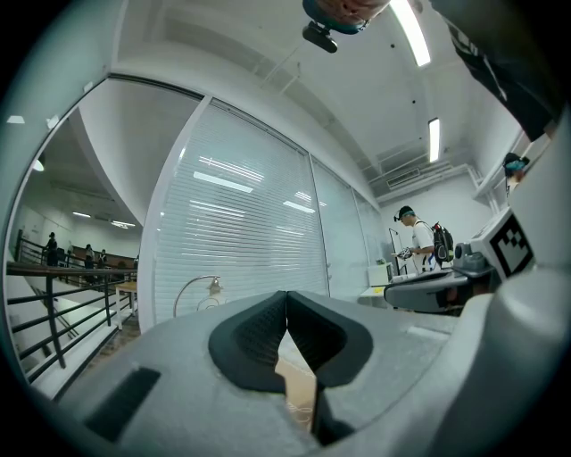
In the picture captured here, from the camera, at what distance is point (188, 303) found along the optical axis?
40.7cm

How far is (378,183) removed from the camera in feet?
10.46

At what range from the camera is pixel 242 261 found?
2.046 ft

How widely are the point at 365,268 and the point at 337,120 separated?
2.45 metres

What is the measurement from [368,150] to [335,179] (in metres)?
1.60

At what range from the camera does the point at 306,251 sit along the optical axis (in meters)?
0.93

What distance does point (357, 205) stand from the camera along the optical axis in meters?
1.95

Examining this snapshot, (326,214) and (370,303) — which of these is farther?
(370,303)

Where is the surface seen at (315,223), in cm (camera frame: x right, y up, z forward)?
(24.3, 2.6, 108.3)

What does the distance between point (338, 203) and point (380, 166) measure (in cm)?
245.3

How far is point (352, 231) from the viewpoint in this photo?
1.53 meters

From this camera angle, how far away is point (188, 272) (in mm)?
457

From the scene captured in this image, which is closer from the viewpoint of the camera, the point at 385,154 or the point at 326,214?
the point at 326,214

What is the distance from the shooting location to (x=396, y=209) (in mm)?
3035

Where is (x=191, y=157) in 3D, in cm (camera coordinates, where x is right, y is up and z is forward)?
(-48.8, 35.9, 57.0)

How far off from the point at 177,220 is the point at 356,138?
2930mm

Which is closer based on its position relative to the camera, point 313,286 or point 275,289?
point 275,289
